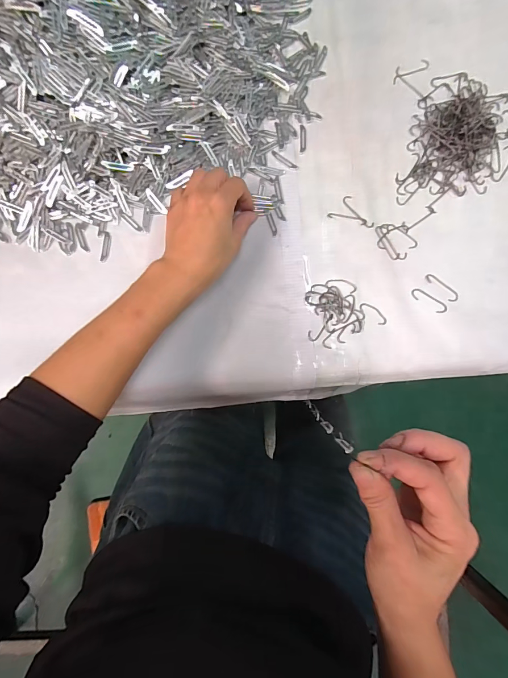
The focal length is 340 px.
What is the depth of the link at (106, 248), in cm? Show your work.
Endpoints: (107, 231), (104, 262)
Physical size ≈ 3.4 cm
Apparent size = sqrt((107 - 104)^2 + (262 - 231)^2) = 31 px
Distance = focal length * physical size / apparent size = 340 * 3.4 / 31 = 37.3 cm
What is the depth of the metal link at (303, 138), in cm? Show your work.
Endpoints: (302, 124), (302, 153)
Physical size ≈ 3.3 cm
Apparent size = 153 - 124 = 29 px
Distance = focal length * physical size / apparent size = 340 * 3.3 / 29 = 38.7 cm
